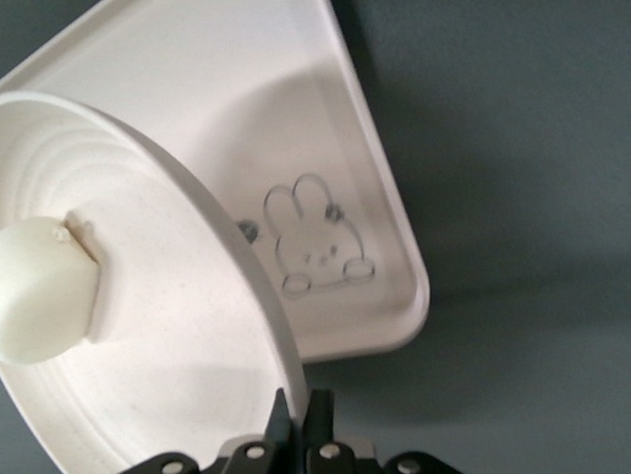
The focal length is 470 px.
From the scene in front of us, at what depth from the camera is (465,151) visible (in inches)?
8.36

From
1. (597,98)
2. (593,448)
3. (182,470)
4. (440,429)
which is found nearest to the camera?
(182,470)

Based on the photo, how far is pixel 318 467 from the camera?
0.11 m

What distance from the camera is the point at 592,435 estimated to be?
9.00 inches

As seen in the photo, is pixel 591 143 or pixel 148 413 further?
pixel 148 413

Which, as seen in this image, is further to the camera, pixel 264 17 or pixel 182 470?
pixel 264 17

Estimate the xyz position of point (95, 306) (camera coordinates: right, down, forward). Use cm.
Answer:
(-9.7, 3.1, 20.9)

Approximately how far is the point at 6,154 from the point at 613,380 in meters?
0.28

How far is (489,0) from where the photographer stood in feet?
0.63

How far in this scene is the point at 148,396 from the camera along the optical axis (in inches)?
8.18

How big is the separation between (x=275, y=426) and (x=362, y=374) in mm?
145

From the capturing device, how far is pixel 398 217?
231 millimetres

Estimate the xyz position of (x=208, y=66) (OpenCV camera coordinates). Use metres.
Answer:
(-0.055, -0.087, 0.246)

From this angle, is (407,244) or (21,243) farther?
(407,244)

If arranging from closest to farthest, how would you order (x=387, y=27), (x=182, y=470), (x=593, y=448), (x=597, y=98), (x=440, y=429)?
(x=182, y=470) < (x=597, y=98) < (x=387, y=27) < (x=593, y=448) < (x=440, y=429)

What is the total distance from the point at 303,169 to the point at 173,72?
8.8 centimetres

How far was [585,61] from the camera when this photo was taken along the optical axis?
0.18 metres

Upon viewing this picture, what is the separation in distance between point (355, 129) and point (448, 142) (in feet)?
0.14

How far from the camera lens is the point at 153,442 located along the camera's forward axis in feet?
0.71

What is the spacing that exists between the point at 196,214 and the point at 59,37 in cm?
20.9

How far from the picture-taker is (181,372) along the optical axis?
192mm

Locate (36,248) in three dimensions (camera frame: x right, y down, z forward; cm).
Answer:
(-11.3, 0.5, 19.2)

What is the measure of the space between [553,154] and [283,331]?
0.459 ft
